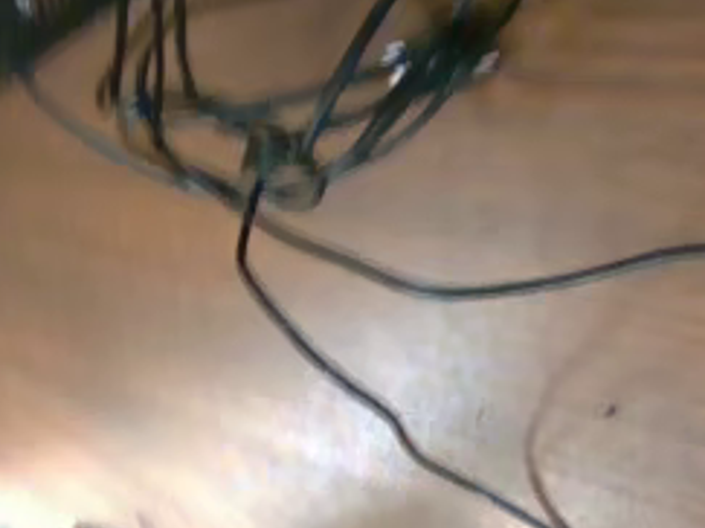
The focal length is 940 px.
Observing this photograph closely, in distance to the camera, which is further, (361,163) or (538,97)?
(361,163)

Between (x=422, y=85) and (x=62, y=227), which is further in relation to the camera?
(x=62, y=227)

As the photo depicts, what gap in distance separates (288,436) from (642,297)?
0.753ft

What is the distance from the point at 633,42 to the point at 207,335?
0.303 metres

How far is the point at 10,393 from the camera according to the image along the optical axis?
78.8 cm

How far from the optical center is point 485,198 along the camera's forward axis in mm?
349

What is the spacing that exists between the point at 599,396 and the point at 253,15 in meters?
0.233

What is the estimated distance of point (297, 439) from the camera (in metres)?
0.472

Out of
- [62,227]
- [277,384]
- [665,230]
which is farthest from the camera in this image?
[62,227]

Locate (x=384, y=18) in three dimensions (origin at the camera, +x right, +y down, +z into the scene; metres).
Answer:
(0.013, -0.094, 0.374)

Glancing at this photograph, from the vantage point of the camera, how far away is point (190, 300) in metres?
0.529

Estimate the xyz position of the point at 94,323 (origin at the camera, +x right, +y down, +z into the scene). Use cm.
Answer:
(-17.1, 4.1, 63.4)

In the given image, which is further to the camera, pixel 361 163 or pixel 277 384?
pixel 277 384

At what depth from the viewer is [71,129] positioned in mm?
604

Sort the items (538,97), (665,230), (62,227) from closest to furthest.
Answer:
(665,230) → (538,97) → (62,227)

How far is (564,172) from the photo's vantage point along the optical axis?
1.050 ft

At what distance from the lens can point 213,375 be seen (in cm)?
52.4

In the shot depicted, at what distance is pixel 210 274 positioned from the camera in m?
0.507

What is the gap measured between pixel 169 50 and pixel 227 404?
18.8 cm

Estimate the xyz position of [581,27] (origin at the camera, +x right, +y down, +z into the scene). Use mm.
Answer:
(74, -75, 307)

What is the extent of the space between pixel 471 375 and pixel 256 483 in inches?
7.38

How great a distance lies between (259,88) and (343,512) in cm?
20.5

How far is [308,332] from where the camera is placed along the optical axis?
1.472 ft
